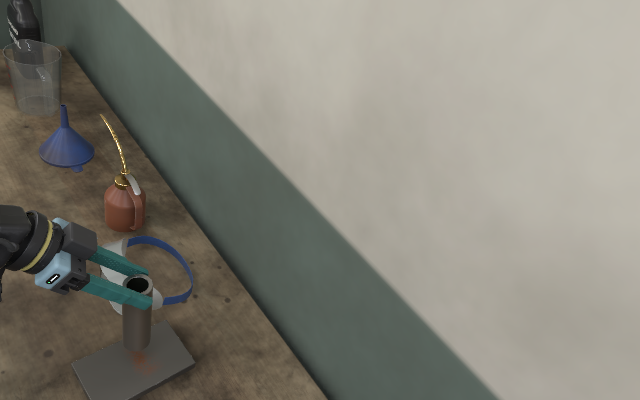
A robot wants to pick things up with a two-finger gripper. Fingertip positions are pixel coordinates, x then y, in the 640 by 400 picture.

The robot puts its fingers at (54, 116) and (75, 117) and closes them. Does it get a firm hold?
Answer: Yes

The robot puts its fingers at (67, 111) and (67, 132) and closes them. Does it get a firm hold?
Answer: Yes

